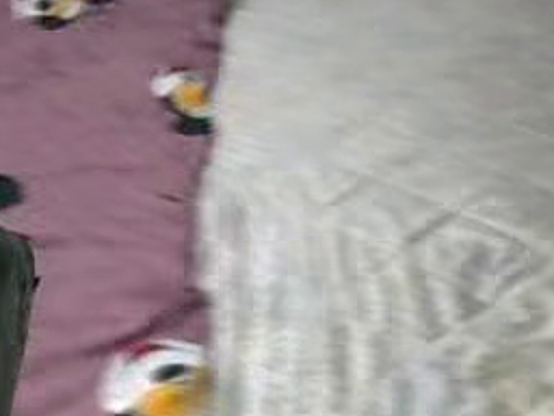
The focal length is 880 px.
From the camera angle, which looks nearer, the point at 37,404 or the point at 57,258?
the point at 37,404

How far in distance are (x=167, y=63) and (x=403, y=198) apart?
0.339 meters

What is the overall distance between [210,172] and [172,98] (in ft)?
0.378

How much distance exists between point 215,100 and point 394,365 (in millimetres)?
455

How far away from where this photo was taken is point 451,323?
692mm

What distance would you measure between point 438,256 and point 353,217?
0.090 m

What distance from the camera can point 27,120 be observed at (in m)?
0.912

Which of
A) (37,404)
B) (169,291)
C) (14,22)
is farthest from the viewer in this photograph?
(14,22)

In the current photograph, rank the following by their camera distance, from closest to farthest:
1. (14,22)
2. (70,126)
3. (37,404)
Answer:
(37,404) → (70,126) → (14,22)

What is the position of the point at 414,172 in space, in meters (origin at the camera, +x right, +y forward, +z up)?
(0.136, 0.880, 0.035)

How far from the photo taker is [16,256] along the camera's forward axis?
9.5 cm

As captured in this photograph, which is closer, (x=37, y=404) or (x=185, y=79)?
(x=37, y=404)

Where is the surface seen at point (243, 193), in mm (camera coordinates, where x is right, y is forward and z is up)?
(-32, 848, 13)

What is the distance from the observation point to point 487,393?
629 mm

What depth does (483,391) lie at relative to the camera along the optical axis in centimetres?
63.1

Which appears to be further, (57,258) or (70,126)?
(70,126)

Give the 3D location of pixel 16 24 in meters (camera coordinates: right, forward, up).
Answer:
(-0.328, 1.103, 0.230)

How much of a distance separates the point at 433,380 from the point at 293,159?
0.329m

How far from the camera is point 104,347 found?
62.8cm

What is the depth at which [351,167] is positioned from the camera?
34.96 inches

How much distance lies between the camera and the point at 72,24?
1111 mm

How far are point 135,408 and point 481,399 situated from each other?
0.241 metres

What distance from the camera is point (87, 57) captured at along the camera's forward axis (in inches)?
40.38
